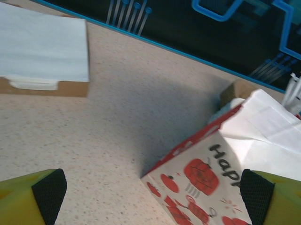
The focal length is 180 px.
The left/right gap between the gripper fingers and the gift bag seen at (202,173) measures 5.9 cm to the right.
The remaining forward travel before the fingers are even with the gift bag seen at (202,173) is 9.4 cm.
